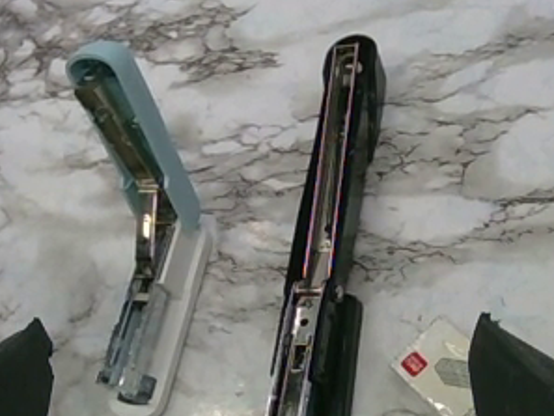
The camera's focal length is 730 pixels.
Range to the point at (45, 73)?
It's roughly 521 millimetres from the lens.

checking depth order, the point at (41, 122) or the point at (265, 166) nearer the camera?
The point at (265, 166) sits closer.

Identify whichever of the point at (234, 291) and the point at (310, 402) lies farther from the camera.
The point at (234, 291) sits farther back.

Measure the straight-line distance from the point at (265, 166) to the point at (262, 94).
52 millimetres

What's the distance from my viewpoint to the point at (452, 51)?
The point at (452, 51) sits about 388 millimetres away.

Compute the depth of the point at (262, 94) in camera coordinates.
About 427 millimetres.

